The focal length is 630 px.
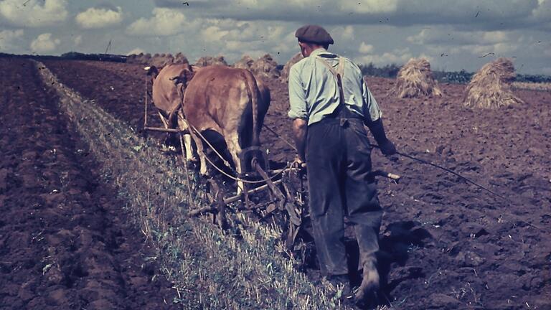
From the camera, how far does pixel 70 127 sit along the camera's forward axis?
14875mm

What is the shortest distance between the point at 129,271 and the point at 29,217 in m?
2.24

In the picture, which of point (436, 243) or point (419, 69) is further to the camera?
point (419, 69)

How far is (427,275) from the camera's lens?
5.61 meters

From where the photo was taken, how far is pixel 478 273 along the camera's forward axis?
5613 mm

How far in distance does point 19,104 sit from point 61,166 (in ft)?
32.3

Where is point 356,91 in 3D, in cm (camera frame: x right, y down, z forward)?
(68, -53, 531)

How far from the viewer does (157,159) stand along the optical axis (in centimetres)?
1077

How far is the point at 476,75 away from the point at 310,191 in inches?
643

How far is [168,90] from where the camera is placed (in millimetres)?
10867

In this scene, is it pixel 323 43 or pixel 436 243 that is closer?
pixel 323 43

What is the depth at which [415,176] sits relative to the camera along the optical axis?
911 cm

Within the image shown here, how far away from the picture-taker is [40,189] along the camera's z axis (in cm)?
883

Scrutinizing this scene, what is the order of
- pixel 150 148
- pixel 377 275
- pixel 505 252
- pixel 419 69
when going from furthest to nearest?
1. pixel 419 69
2. pixel 150 148
3. pixel 505 252
4. pixel 377 275

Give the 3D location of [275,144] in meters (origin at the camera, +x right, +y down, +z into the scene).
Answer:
(-0.01, -0.19, 11.88)

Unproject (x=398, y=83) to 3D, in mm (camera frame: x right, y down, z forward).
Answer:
(4217, -2446, 21719)

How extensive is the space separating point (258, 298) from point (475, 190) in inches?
174

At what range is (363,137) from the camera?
208 inches

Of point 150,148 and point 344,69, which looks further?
point 150,148

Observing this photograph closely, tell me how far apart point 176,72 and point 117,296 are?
604cm

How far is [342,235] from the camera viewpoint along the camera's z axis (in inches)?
212

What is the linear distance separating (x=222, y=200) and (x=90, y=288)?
2006 millimetres

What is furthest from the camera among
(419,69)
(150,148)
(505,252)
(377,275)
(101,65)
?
(101,65)
